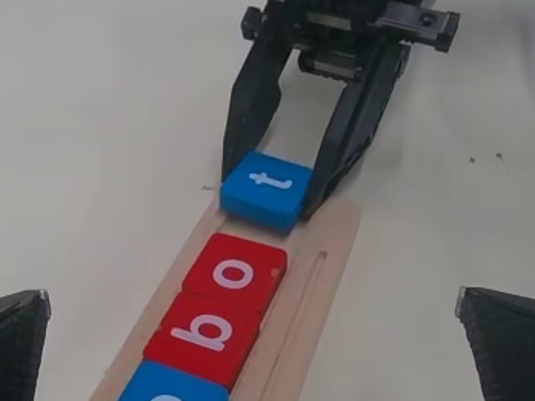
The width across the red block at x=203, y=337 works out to 3.1 centimeters.
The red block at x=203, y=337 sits 20.0 centimeters from the camera.
